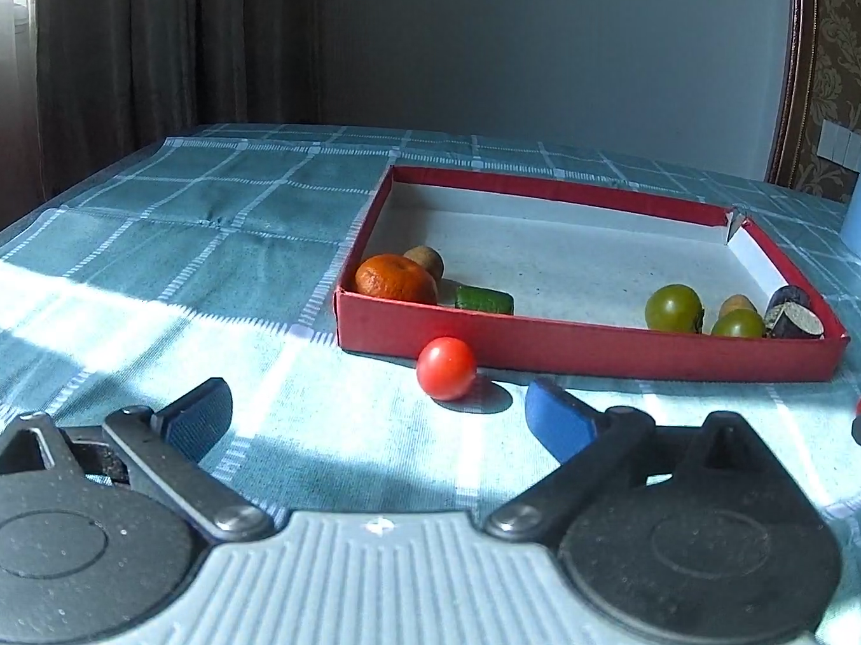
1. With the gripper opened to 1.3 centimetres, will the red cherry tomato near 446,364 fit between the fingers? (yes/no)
No
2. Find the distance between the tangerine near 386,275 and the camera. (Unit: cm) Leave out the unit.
22.7
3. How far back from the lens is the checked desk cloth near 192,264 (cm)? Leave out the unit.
29.6
